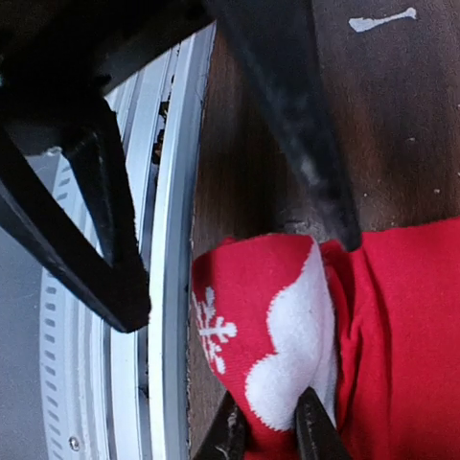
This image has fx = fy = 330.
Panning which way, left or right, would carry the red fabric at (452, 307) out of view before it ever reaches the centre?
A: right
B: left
B

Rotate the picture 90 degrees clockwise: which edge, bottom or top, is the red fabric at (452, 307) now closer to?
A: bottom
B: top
A

